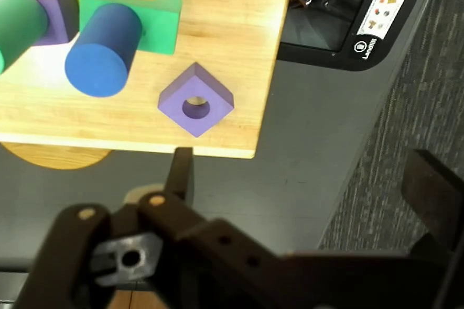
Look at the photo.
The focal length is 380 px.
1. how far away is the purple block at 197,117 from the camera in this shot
It's about 52.6 cm away.
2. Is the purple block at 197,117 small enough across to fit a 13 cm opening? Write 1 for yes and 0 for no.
1
